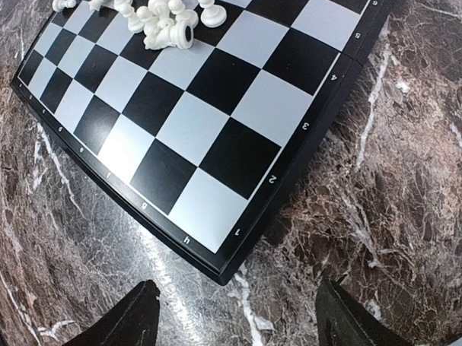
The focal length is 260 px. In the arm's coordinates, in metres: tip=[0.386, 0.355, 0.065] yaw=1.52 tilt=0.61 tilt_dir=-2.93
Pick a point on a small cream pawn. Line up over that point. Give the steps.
Small cream pawn: pixel (59, 3)
Going straight down, the gripper lands at: (252, 266)
Offset right in the picture ≈ -0.188 m
Offset up in the picture ≈ 0.228 m
Picture right, in the arm's axes = (cos(yaw), sin(yaw)) = (cos(1.52), sin(1.52)) = (0.051, 0.999)
Picture up, in the arm's axes = (-sin(yaw), cos(yaw)) = (-0.999, 0.051)
Move = offset right * picture right + offset up * picture up = -0.188 * (0.051, 0.999) + 0.228 * (-0.999, 0.051) = (-0.237, -0.176) m
New position = tip + move = (0.386, 0.355) + (-0.237, -0.176) = (0.149, 0.179) m
Distance to move = sqrt((-0.237)^2 + (-0.176)^2) = 0.295 m
Lined up to begin with (within 0.02 m)? 0.295 >= 0.02, so no
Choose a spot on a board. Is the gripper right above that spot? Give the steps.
Board: pixel (200, 136)
Going straight down, the gripper lands at: (252, 266)
Offset right in the picture ≈ -0.028 m
Offset up in the picture ≈ 0.074 m
Picture right, in the arm's axes = (cos(yaw), sin(yaw)) = (cos(1.52), sin(1.52)) = (0.051, 0.999)
Picture up, in the arm's axes = (-sin(yaw), cos(yaw)) = (-0.999, 0.051)
Move = offset right * picture right + offset up * picture up = -0.028 * (0.051, 0.999) + 0.074 * (-0.999, 0.051) = (-0.075, -0.024) m
New position = tip + move = (0.386, 0.355) + (-0.075, -0.024) = (0.311, 0.331) m
Distance to move = sqrt((-0.075)^2 + (-0.024)^2) = 0.079 m
Lined up (within 0.02 m)? 0.079 >= 0.02, so no
